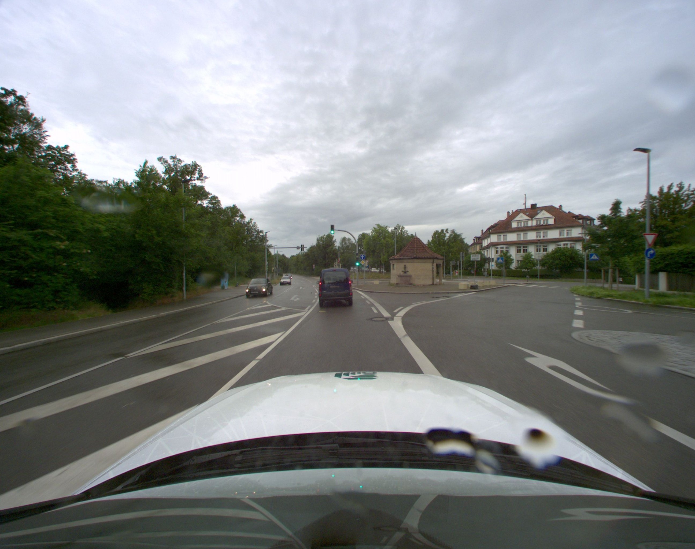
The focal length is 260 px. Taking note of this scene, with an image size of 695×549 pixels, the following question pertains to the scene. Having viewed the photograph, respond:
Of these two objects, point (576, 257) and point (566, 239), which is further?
point (566, 239)

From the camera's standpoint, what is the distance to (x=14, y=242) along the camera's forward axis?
10.3 meters

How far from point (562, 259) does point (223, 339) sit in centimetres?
6503

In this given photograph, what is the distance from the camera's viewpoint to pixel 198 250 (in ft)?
57.6

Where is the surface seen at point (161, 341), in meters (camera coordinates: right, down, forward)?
(-4.71, 1.68, 6.43)

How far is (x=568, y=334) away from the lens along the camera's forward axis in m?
6.69

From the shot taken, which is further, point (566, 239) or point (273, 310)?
point (566, 239)

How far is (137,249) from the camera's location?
15.6m

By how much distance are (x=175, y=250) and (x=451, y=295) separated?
1747cm

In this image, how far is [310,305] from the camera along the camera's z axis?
13129 mm

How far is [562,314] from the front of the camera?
9944 millimetres

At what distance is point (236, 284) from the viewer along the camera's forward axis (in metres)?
36.3

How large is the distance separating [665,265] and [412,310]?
2469 cm

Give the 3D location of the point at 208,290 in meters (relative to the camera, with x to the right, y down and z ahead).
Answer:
(-13.07, 1.61, 23.66)

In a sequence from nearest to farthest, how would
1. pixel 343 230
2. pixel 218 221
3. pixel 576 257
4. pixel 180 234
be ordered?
pixel 180 234 < pixel 343 230 < pixel 218 221 < pixel 576 257

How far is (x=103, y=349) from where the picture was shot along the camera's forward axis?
231 inches

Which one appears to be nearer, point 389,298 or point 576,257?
point 389,298

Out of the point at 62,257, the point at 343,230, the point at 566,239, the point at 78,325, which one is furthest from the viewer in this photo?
the point at 566,239

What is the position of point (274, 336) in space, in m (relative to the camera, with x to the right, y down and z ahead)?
(-2.00, 1.59, 6.64)

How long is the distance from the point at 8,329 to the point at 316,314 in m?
10.2

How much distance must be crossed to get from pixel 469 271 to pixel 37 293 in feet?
251

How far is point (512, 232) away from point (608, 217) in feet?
163

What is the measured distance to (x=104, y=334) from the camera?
778 centimetres
